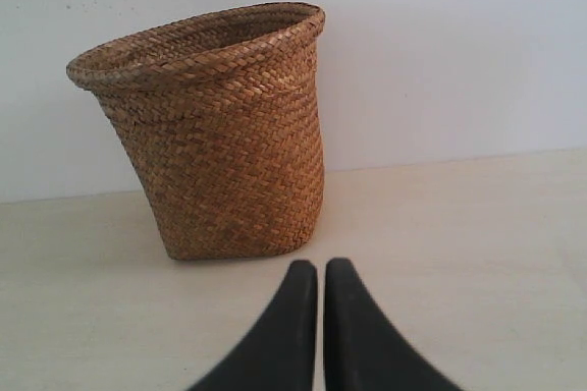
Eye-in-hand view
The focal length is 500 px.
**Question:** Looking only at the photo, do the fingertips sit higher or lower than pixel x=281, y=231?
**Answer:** Lower.

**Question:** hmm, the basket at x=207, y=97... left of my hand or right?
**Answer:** Left.

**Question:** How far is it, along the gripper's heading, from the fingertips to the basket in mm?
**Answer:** Roughly 338 mm.

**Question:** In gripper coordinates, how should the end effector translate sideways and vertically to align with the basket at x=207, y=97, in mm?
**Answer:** 100 mm to the left, 31 mm down.

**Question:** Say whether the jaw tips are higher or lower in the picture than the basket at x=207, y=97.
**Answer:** Lower.

